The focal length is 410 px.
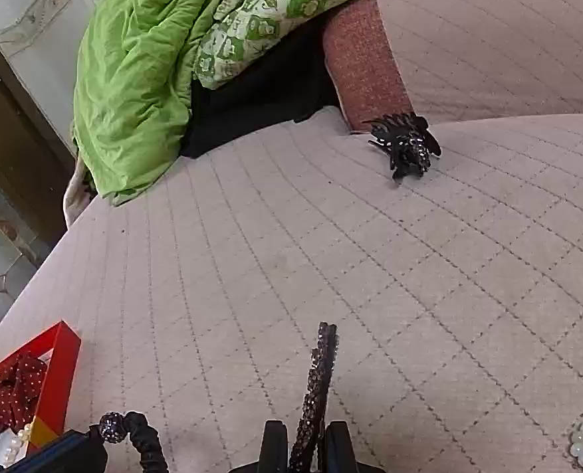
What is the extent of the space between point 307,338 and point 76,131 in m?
0.665

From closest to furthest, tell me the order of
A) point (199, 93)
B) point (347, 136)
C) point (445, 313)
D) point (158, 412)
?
1. point (445, 313)
2. point (158, 412)
3. point (347, 136)
4. point (199, 93)

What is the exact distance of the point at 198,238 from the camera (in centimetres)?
41.6

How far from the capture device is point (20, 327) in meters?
0.482

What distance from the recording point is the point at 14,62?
2.977ft

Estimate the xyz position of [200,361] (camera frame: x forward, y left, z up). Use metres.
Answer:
(0.265, 0.063, -0.083)

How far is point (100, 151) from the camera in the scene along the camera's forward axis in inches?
24.15

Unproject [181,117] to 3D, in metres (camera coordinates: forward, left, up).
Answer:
(0.620, 0.172, 0.195)

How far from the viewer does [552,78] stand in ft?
1.185

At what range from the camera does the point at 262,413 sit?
20.9 cm

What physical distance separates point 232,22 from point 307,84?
0.475 feet

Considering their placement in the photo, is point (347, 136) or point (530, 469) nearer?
point (530, 469)

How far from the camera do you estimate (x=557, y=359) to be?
0.161 m

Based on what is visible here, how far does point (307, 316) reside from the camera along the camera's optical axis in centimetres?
25.7

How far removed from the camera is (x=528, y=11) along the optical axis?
0.341 metres

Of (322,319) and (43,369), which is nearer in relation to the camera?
(322,319)

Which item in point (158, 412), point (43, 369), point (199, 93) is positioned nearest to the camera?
point (158, 412)

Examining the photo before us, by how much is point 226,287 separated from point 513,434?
23.7 centimetres

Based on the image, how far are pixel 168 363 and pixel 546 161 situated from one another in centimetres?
33.8

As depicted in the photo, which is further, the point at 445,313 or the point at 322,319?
the point at 322,319

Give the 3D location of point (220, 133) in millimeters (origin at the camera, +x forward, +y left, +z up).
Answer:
(590, 104, 156)

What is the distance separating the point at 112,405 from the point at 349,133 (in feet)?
1.340

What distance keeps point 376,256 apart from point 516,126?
9.03 inches
